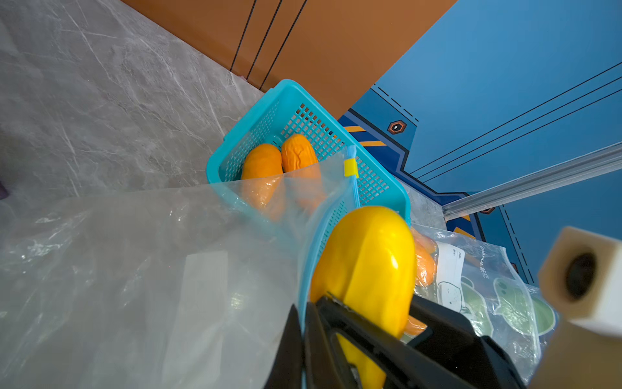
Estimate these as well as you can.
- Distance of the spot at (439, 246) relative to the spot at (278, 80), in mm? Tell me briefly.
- Roughly 497mm.
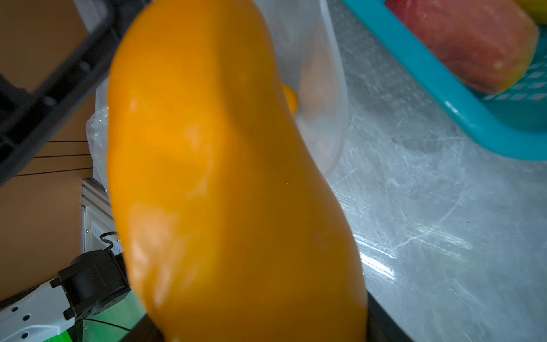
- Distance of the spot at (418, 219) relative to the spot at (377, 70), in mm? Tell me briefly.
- Roughly 159mm.
